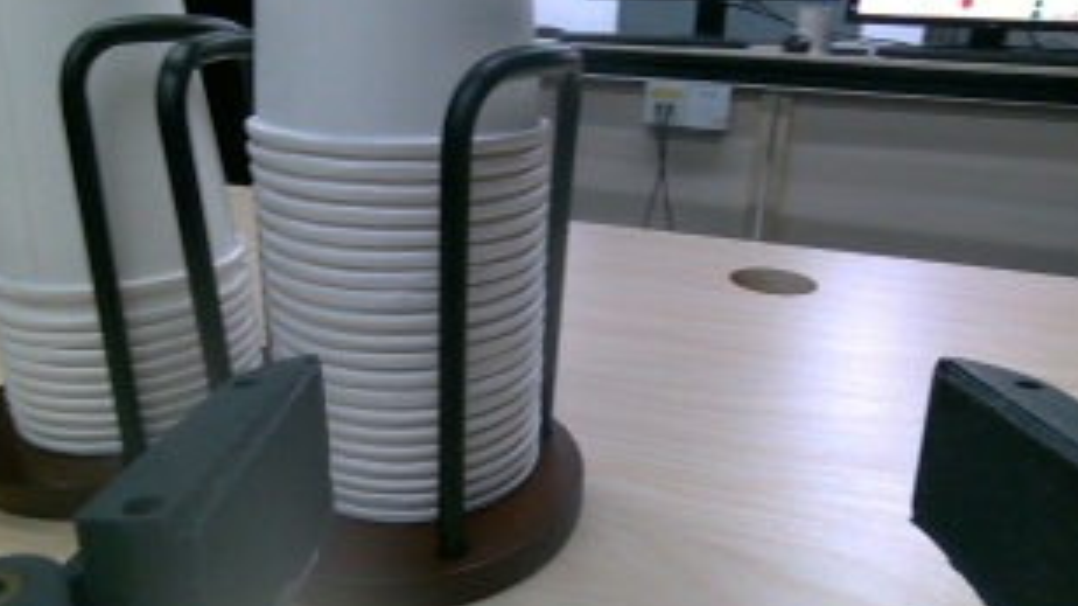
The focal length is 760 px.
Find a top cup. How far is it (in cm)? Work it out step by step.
Position in the image: (390, 5)
Edge pixels: (257, 35), (530, 35)
Size in pixels = 530 - 257 = 273 px
Real size ≈ 6.1 cm
Depth = focal length × real size / size in pixels = 760 × 6.1 / 273 = 17.0 cm
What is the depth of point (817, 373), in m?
0.32
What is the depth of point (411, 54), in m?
0.16
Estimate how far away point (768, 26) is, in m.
1.90
